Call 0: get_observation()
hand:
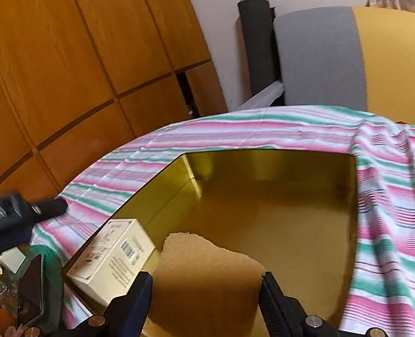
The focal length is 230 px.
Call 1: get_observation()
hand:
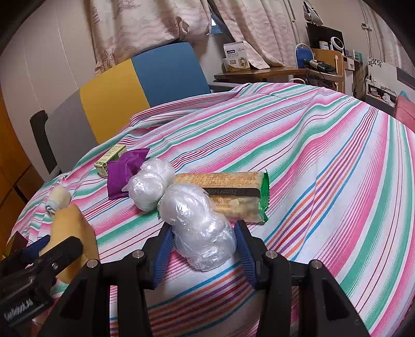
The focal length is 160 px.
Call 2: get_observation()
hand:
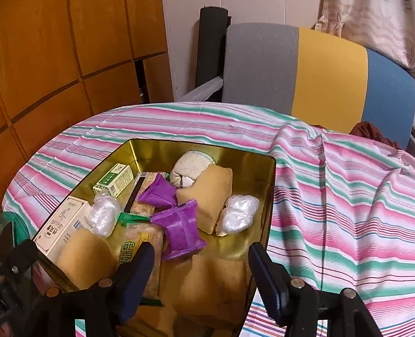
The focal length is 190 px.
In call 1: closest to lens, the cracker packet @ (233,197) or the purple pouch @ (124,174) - The cracker packet
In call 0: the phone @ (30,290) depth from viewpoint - 26.3 centimetres
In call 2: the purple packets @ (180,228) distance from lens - 19.2 centimetres
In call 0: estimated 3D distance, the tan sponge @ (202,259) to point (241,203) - 20.3 centimetres
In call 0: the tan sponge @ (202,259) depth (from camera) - 10.9 centimetres
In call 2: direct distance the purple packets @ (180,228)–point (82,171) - 30.2 centimetres
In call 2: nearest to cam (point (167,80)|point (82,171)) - Point (82,171)
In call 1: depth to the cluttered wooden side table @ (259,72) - 71.4 centimetres
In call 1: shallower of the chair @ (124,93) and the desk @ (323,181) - The desk
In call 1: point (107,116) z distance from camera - 74.1 centimetres
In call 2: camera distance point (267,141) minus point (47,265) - 25.1 centimetres
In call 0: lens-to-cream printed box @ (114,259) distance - 21.9 centimetres
